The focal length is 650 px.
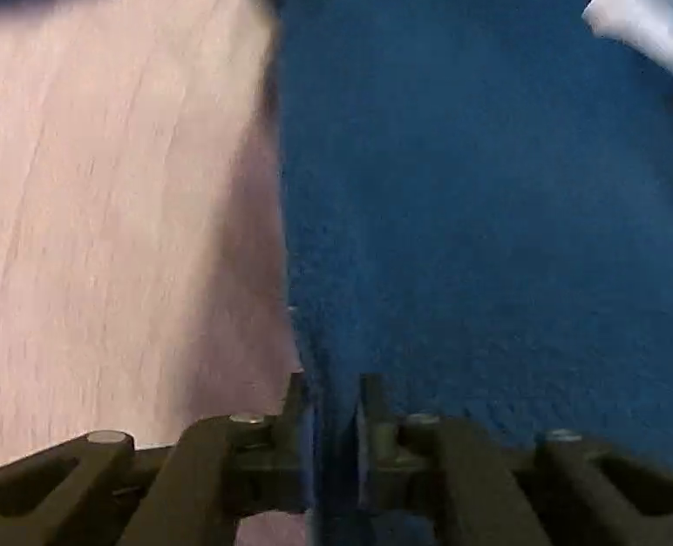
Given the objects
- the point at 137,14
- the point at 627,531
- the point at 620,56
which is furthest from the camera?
the point at 620,56

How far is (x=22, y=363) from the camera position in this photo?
0.22m

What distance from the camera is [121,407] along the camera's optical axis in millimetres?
228

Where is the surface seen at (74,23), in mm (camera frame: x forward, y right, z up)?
(307, -140, 131)

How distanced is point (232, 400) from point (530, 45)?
1.292ft

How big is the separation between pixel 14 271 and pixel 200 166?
0.347ft

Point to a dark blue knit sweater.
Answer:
(488, 164)

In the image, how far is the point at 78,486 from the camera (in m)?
0.08

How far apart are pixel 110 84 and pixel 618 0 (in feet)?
2.08

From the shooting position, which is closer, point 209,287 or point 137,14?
point 209,287

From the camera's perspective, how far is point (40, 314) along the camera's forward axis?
0.750 feet

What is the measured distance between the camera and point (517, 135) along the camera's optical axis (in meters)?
0.41

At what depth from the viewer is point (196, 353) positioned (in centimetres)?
25.5

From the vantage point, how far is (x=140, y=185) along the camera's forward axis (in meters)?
0.28

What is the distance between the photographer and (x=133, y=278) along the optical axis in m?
0.26

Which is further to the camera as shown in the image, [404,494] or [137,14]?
[137,14]

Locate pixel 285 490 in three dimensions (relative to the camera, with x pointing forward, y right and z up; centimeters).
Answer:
(10.0, -0.8, -3.5)

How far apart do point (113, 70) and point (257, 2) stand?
123 millimetres
